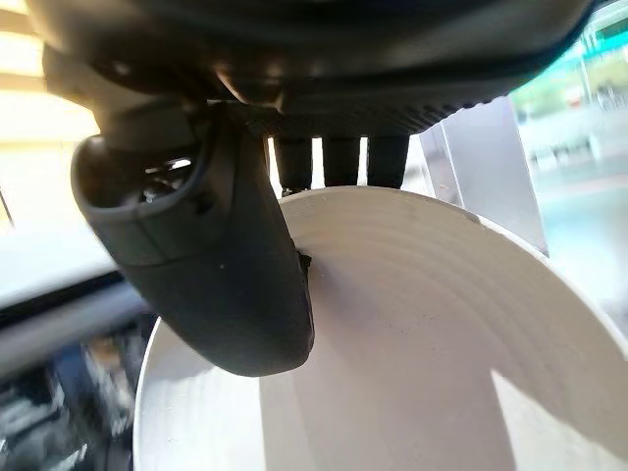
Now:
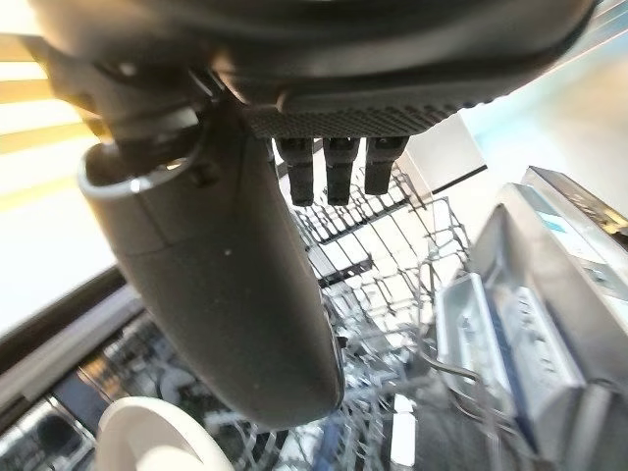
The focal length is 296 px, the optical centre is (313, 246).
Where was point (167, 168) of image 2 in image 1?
moved
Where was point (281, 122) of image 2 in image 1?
on the gripper
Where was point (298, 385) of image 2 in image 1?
on the gripper
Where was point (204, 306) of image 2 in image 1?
on the gripper
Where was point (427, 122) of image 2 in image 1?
on the gripper
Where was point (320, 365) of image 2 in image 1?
on the gripper
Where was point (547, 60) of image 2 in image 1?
on the gripper
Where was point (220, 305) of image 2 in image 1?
on the gripper
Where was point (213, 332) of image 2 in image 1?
on the gripper
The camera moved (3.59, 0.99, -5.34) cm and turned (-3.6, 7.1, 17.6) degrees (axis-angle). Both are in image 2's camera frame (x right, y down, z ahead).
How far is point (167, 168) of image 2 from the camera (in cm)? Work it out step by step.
Same point in image 1: it moved, so can't triangulate
Depth ≈ 5.3 cm
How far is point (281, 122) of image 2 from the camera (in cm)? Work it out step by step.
Same point in image 1: it moves with the camera, so can't triangulate
Depth ≈ 6.3 cm
